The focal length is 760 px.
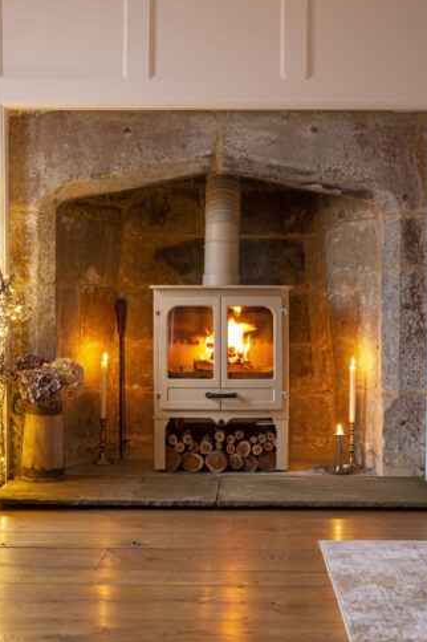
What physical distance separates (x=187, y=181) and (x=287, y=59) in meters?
1.03

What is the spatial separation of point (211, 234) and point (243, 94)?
2.34ft

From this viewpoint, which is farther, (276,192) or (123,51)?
(276,192)

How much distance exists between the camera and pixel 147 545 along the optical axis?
8.92ft

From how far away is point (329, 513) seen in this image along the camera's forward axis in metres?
3.20

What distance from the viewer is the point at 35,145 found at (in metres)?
3.82

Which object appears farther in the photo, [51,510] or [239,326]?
[239,326]

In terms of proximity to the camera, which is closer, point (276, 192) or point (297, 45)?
point (297, 45)

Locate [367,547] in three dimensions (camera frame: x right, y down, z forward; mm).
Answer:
(546, 799, 2653)

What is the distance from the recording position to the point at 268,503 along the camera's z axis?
10.7 ft

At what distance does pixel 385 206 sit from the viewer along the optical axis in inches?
151

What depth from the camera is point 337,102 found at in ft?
12.3

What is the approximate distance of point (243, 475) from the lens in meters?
3.78

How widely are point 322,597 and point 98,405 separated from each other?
7.49 ft

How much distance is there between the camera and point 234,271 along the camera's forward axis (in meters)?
4.01

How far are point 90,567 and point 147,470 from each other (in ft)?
4.74

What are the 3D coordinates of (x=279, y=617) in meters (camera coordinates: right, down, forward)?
(0.18, 0.81, 2.03)

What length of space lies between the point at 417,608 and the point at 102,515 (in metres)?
1.53

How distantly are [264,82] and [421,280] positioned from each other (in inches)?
48.4

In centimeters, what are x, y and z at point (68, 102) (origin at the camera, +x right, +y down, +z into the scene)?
(-70, -106, 377)

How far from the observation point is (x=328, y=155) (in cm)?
379
